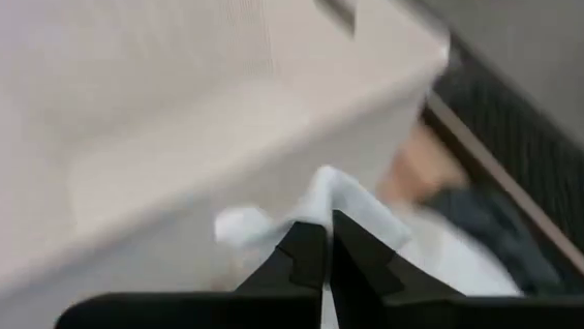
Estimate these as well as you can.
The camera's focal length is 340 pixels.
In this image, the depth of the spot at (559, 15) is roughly 68.8 in.
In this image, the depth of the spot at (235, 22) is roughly 16.2 in.
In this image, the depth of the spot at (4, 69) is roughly 13.0 in.
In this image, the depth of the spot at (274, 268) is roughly 2.6 in.
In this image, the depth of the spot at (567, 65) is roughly 61.5 in.
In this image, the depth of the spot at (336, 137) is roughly 7.9 in.
